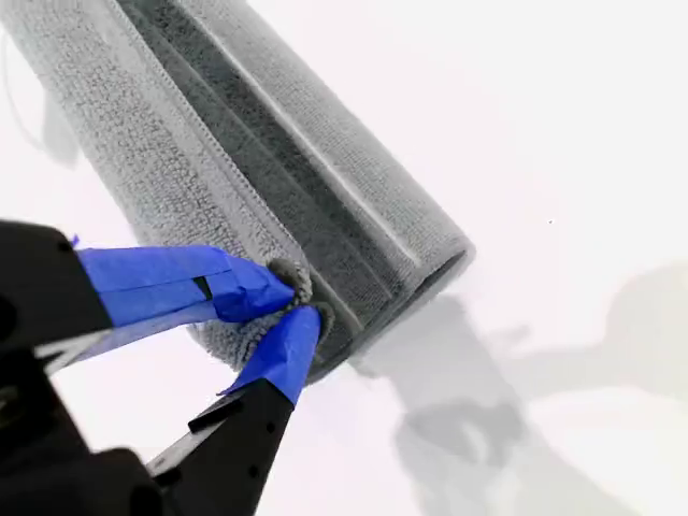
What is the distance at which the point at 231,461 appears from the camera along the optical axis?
0.088 meters

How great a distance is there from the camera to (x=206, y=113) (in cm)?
19.1
